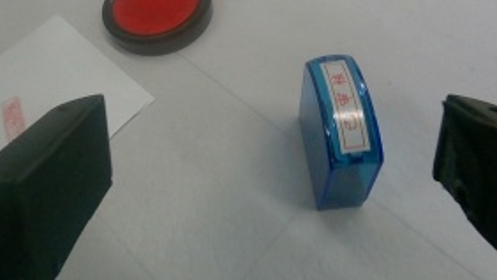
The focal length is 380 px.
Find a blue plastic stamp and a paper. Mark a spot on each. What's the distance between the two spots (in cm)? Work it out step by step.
Blue plastic stamp: pixel (337, 113), depth ≈ 13.9 cm
Paper: pixel (51, 69), depth ≈ 23.4 cm
Gap in the image plane ≈ 15.2 cm
Depth gap = 23.4 - 13.9 = 9.5 cm
Straight-line distance = √(gap in the image plane² + depth gap²) = √(15.2² + 9.5²) = 17.9 cm
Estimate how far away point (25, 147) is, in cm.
7.2
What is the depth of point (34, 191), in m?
0.066
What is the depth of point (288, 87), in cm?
21.2
